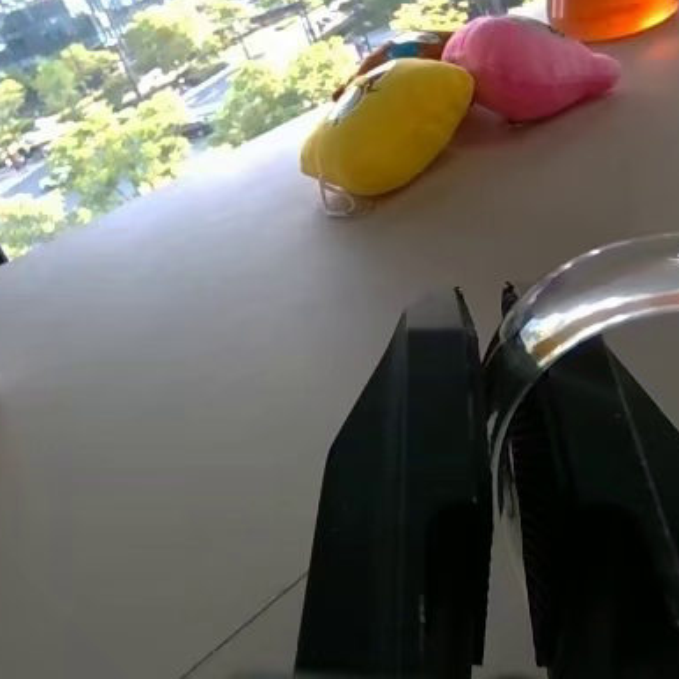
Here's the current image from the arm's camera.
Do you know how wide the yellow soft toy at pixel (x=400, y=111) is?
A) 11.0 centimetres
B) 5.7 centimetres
B
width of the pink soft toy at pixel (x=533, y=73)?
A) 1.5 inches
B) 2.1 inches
B
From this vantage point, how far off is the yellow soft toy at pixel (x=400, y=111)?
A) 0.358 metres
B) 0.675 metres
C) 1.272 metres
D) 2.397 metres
A
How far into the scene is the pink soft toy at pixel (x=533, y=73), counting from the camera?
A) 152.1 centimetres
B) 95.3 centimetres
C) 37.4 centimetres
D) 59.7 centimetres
C
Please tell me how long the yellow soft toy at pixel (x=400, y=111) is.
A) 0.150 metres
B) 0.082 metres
B
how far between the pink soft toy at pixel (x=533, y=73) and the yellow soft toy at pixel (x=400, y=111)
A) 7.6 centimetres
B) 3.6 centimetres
A
